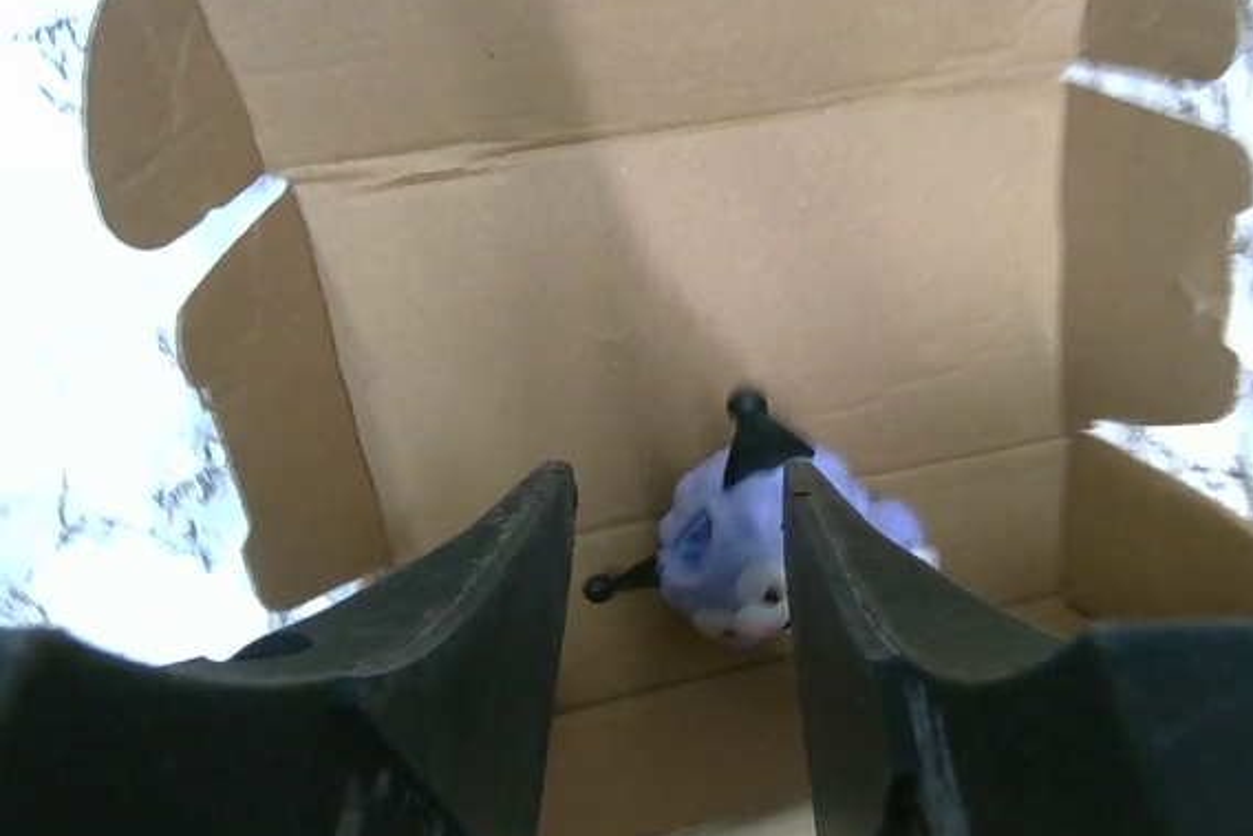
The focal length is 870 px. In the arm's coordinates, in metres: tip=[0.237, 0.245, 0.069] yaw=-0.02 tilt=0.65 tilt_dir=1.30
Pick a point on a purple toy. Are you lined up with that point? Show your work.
Purple toy: at (718, 570)
Going straight down, the gripper lands at: (640, 392)
Offset right in the image ~ 0.012 m
Offset up in the image ~ -0.029 m
Image right, in the arm's axes = (cos(yaw), sin(yaw)) = (cos(-0.02), sin(-0.02)) = (1.000, -0.020)
Image up, in the arm's axes = (-sin(yaw), cos(yaw)) = (0.020, 1.000)
Move = offset right * image right + offset up * image up = 0.012 * (1.000, -0.020) + (-0.029) * (0.020, 1.000) = (0.011, -0.029) m
Goal = tip + move = (0.237, 0.245) + (0.011, -0.029) = (0.248, 0.216) m
Distance to move = sqrt(0.011**2 + (-0.029)**2) = 0.031 m
Lined up (within 0.02 m)? 0.031 >= 0.02, so no
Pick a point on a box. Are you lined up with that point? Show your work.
Box: at (634, 142)
Going straight down, the gripper lands at: (640, 392)
Offset right in the image ~ 0.001 m
Offset up in the image ~ 0.056 m
Image right, in the arm's axes = (cos(yaw), sin(yaw)) = (cos(-0.02), sin(-0.02)) = (1.000, -0.020)
Image up, in the arm's axes = (-sin(yaw), cos(yaw)) = (0.020, 1.000)
Move = offset right * image right + offset up * image up = 0.001 * (1.000, -0.020) + 0.056 * (0.020, 1.000) = (0.002, 0.056) m
Goal = tip + move = (0.237, 0.245) + (0.002, 0.056) = (0.239, 0.301) m
Distance to move = sqrt(0.002**2 + 0.056**2) = 0.056 m
Lined up (within 0.02 m)? 0.056 >= 0.02, so no
